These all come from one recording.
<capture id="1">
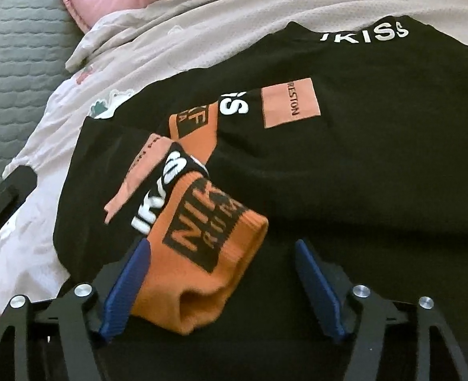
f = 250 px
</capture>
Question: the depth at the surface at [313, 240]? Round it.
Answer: The camera is 0.12 m from the surface at [313, 240].

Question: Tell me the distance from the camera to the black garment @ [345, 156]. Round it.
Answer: I'd estimate 0.13 m.

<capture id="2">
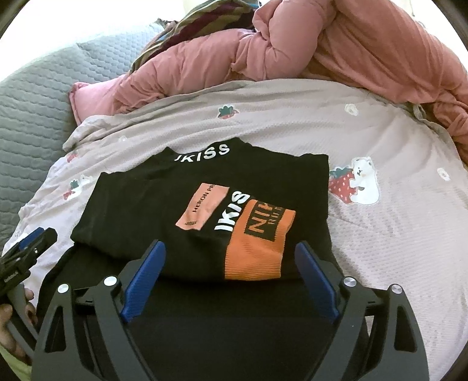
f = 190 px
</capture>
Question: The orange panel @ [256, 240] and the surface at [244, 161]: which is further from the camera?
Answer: It's the surface at [244, 161].

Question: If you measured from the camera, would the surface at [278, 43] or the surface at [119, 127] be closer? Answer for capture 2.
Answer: Closer: the surface at [278, 43]

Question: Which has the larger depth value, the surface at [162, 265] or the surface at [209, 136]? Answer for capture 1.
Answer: Farther: the surface at [209, 136]

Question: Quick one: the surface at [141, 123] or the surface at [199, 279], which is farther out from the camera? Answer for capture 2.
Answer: The surface at [141, 123], I'd say.

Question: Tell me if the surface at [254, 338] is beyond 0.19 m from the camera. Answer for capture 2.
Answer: No.

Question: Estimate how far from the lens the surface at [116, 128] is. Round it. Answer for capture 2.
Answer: The camera is 0.50 m from the surface at [116, 128].

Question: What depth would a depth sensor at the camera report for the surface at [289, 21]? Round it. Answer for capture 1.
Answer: Somewhere near 0.21 m.

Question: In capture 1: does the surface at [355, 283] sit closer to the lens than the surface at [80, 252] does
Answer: Yes.

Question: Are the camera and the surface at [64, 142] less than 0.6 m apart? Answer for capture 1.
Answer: Yes.

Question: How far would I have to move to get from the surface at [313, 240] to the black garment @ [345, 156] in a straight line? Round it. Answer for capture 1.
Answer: 0.05 m

